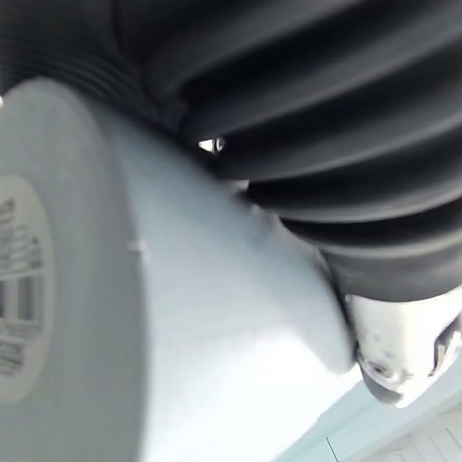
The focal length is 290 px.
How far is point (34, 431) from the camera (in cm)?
6.1
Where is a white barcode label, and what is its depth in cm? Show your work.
Pixel: (15, 269)
Opposite edges: (13, 176), (13, 401)
Span in the image = 401 - 176 = 225 px
Real span: about 5.0 cm
Distance = focal length * real span / span in the image = 290 * 5.0 / 225 = 6.4 cm
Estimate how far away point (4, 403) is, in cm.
6.7
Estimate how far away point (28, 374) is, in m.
0.063
